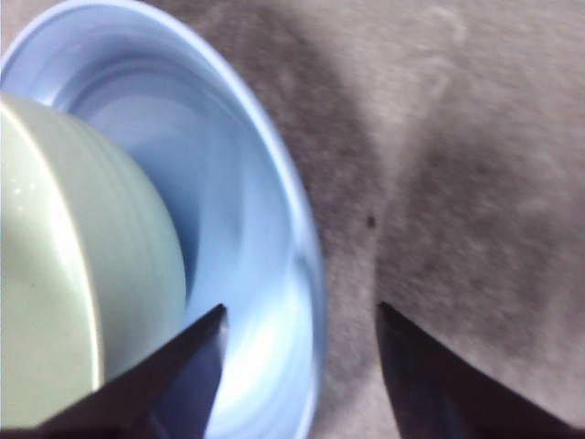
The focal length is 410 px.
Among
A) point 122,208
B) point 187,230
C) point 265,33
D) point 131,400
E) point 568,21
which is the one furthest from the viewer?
point 187,230

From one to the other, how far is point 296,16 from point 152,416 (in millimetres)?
118

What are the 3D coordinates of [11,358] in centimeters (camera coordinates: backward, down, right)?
(-17.3, 5.9, -12.1)

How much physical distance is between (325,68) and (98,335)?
9.9 cm

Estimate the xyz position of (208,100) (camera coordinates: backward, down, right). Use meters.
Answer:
(-0.141, -0.041, -0.031)

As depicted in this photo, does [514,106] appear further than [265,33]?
No

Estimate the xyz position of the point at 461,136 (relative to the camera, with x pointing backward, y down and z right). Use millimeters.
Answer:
(-112, -22, 44)

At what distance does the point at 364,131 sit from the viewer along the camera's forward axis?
125 millimetres

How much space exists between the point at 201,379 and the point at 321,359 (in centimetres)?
3.8

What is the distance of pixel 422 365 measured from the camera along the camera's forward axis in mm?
85

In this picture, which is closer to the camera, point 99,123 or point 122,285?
point 122,285

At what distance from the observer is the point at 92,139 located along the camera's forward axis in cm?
12.5

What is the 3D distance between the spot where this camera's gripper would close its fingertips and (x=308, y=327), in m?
0.017

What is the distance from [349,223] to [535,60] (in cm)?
6.5

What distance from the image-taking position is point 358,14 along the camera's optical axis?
0.122 m

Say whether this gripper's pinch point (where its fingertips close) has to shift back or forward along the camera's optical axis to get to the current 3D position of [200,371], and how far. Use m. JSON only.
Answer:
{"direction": "back", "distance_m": 0.025}

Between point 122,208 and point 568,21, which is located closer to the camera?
point 568,21

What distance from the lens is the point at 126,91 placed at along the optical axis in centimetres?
16.9

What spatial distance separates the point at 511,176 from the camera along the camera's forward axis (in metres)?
0.107

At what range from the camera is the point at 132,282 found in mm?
113

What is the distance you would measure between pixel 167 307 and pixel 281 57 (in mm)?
89

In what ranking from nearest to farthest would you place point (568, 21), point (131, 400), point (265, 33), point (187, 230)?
point (131, 400)
point (568, 21)
point (265, 33)
point (187, 230)

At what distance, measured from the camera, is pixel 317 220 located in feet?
0.450

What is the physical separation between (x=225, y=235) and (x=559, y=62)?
0.114 metres

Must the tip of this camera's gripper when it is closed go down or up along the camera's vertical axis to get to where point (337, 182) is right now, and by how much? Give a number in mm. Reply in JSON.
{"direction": "up", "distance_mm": 41}

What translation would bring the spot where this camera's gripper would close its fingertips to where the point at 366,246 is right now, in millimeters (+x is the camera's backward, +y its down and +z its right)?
(-6, -21, 20)

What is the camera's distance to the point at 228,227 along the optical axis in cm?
15.3
